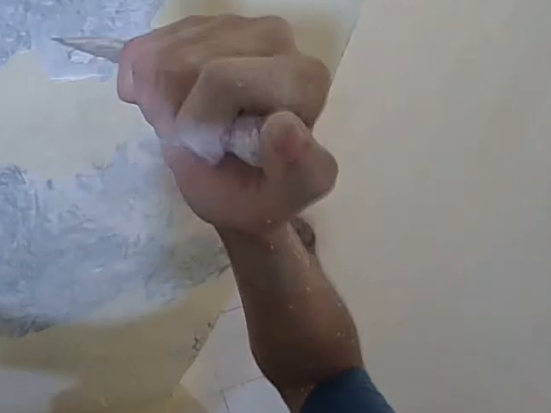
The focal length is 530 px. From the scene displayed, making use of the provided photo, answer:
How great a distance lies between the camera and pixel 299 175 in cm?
17.9

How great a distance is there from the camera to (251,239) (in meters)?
0.291

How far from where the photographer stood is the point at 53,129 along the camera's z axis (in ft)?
1.303

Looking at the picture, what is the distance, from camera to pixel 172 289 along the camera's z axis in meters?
0.837

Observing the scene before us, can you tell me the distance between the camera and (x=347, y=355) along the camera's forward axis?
38.1cm
